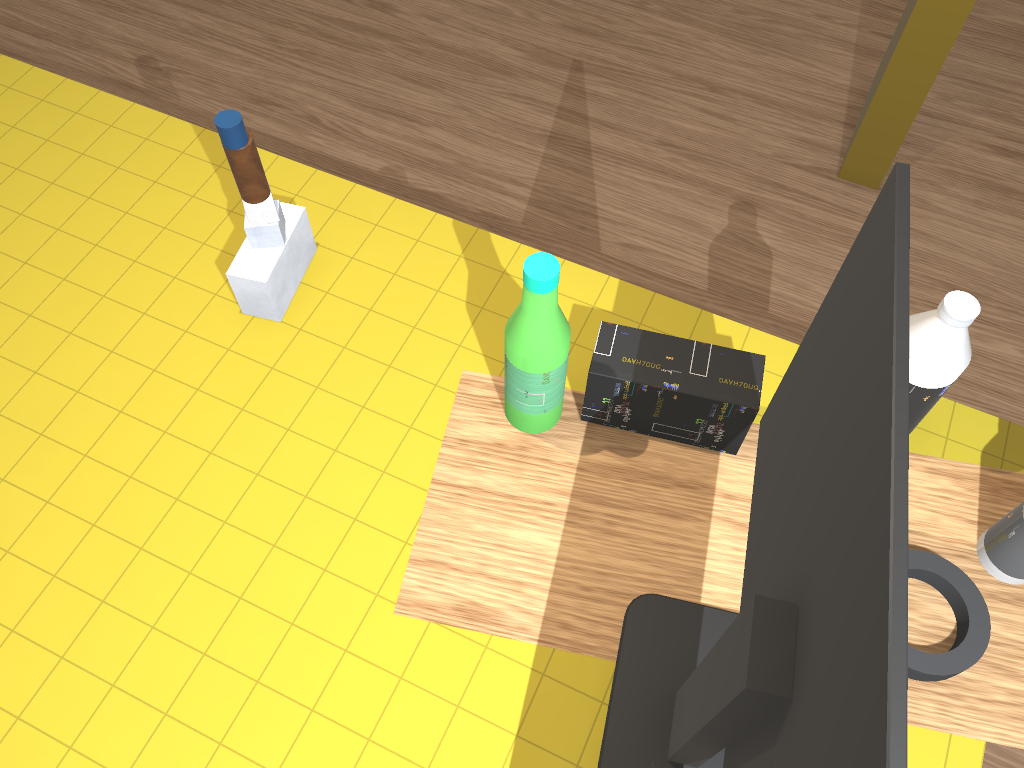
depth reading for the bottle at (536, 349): 29.8 inches.
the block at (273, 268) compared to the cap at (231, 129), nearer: The cap.
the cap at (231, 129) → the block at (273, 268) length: 6.5 inches.
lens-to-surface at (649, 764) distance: 28.0 inches.
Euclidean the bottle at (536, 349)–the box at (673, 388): 5.5 inches.
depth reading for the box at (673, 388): 31.6 inches.
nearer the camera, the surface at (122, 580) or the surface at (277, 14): The surface at (122, 580).
